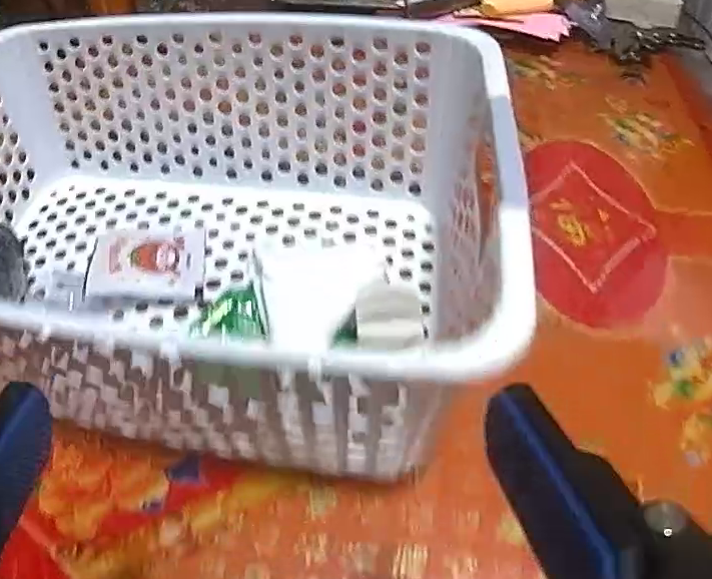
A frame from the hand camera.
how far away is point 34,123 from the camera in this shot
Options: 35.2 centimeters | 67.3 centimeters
35.2 centimeters

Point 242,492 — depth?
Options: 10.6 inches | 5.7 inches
10.6 inches

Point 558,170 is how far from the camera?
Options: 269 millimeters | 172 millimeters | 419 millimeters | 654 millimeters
419 millimeters

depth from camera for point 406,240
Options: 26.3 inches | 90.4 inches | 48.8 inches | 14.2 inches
14.2 inches

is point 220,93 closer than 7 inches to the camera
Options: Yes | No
No

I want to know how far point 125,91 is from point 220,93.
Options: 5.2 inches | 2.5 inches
2.5 inches

